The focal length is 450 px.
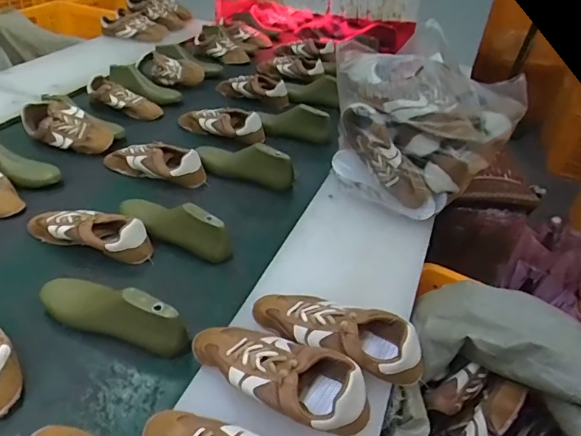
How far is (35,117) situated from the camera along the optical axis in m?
1.14

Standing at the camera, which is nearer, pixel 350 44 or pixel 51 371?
pixel 51 371

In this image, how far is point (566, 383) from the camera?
56.7cm

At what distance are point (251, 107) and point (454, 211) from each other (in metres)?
0.70

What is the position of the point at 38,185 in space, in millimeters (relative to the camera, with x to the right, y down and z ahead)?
(-532, -68, 951)

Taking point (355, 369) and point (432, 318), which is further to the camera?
point (432, 318)

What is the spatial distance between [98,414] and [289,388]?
0.27 m

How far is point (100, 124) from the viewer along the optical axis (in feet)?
3.56

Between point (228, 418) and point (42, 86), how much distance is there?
119.2cm

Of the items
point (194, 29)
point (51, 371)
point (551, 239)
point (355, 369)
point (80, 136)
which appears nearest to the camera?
point (355, 369)

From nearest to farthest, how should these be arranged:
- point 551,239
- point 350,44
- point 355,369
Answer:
point 355,369 < point 350,44 < point 551,239

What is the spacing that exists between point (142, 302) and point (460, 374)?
47.8 cm

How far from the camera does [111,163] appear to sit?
1043mm

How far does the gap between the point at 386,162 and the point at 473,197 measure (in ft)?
2.03

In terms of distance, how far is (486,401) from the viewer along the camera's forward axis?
25.12 inches

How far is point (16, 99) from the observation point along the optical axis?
4.096 feet

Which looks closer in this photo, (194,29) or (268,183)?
(268,183)

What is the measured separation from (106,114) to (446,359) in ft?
3.73

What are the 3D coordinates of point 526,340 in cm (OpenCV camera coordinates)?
(30.9, 16.0, 58.9)

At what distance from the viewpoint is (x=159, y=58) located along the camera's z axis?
1.47m

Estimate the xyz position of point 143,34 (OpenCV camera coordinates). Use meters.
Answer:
(-0.559, -0.696, 1.707)

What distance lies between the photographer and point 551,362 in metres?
0.58

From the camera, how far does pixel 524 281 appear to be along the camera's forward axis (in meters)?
1.78
